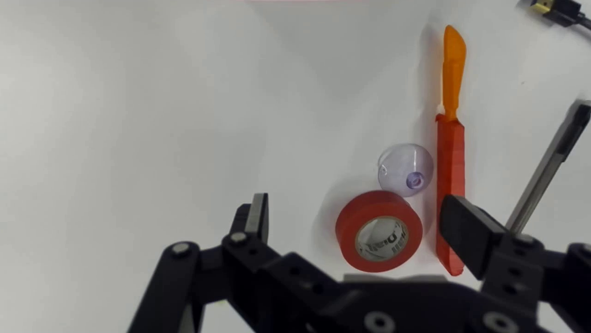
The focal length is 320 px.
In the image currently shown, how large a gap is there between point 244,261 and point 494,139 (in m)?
0.232

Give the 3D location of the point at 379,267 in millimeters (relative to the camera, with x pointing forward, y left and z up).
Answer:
(258, -72, -82)

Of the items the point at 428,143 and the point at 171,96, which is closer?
the point at 171,96

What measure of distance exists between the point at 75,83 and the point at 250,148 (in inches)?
4.73

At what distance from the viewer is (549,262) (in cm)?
10.6

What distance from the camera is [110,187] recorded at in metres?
0.232

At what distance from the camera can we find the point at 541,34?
0.220 metres

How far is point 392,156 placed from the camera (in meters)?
0.243

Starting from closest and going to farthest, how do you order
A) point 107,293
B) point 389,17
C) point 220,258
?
1. point 220,258
2. point 389,17
3. point 107,293

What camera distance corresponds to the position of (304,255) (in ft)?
0.880

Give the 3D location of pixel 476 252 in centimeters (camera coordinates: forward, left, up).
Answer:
(12.8, -7.5, -3.5)

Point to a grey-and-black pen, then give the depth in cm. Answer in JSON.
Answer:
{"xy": [539, 192], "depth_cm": 26.4}

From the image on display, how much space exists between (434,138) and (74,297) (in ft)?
1.046

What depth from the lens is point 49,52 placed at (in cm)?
19.7

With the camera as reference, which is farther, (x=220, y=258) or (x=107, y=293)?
(x=107, y=293)

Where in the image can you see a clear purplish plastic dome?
(402, 164)

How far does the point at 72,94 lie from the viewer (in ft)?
0.678

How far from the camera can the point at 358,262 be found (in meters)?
0.256

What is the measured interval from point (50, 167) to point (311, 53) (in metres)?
0.199

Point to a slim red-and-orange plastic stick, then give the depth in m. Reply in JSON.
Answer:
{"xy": [450, 157], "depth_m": 0.228}
